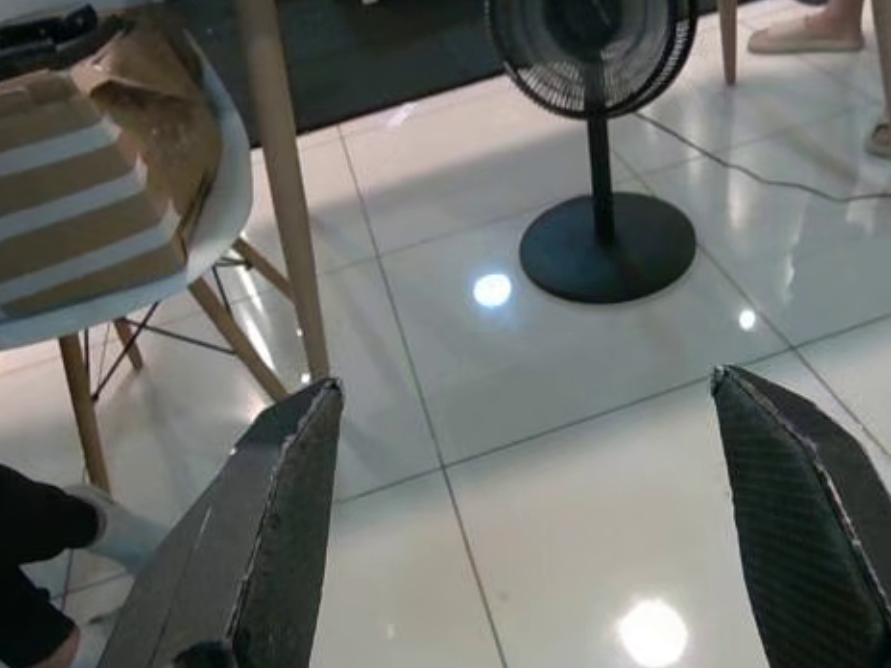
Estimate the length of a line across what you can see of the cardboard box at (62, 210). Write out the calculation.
Physical span ~ 24.0 cm
Opposite edges: (12, 80), (95, 294)
Span in the image = sqrt((95 - 12)**2 + (294 - 80)**2) = 230 px
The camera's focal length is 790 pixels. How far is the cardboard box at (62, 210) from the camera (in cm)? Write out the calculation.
Depth = focal length * physical span / span in the image = 790 * 24.0 / 230 = 82.4 cm
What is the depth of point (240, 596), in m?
0.070
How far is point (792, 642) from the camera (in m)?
0.084
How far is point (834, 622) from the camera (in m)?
0.075
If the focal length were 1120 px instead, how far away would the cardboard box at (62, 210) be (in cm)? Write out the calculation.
Depth = focal length * physical span / span in the image = 1120 * 24.0 / 230 = 116.9 cm
